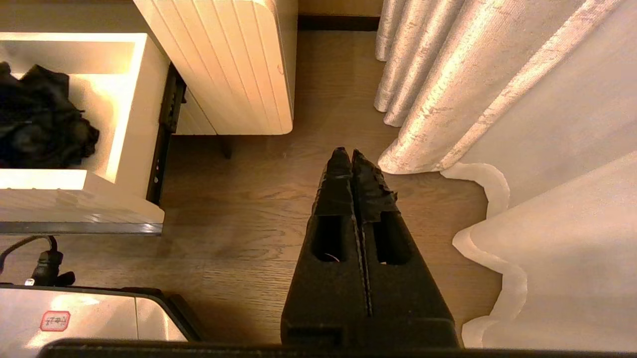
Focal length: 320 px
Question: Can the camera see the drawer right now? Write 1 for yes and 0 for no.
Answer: 1

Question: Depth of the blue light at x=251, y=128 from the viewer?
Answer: No blue light in view

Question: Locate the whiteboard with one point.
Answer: Can't see any whiteboard

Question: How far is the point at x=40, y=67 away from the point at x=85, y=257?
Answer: 39.8 centimeters

